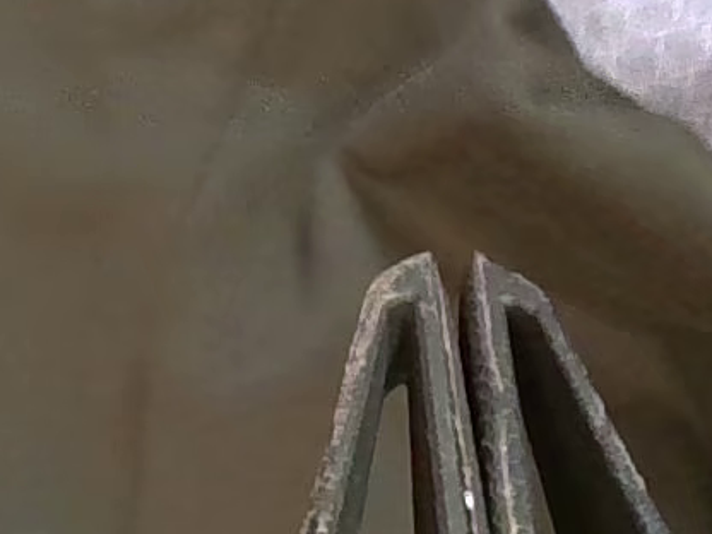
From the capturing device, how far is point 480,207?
0.168 m

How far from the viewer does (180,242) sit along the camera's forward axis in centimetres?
18.0

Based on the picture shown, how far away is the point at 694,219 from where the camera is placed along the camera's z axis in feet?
0.519

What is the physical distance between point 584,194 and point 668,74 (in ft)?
0.124

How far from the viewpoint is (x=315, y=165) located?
7.10 inches

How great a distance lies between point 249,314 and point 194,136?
0.030m

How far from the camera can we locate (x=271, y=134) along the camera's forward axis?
0.599 ft

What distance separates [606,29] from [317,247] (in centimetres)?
6.0

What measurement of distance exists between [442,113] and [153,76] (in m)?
0.049

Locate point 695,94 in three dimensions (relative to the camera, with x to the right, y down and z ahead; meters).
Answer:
(0.057, -0.029, 0.185)

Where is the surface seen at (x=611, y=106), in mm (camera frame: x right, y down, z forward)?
(38, -24, 164)

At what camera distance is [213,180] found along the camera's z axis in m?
0.180

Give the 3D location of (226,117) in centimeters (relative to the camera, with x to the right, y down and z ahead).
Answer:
(-2.1, -2.5, 18.2)

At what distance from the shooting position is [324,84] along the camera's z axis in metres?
0.183

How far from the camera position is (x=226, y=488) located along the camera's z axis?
0.181 metres

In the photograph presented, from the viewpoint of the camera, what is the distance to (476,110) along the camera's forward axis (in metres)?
0.163
